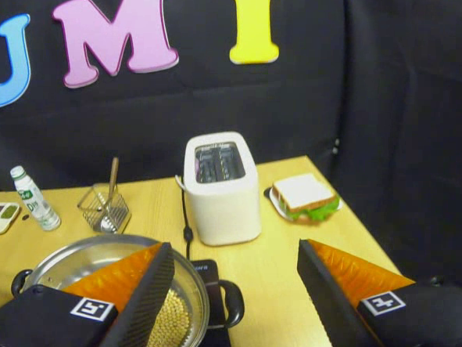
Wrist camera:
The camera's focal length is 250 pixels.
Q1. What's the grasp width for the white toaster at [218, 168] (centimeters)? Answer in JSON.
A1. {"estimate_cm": 11.8}

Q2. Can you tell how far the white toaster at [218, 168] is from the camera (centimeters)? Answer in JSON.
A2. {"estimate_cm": 45.6}

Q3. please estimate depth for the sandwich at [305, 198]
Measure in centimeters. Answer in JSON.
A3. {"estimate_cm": 48.9}

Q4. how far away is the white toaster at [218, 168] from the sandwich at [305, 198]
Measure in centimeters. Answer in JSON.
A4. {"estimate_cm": 19.4}

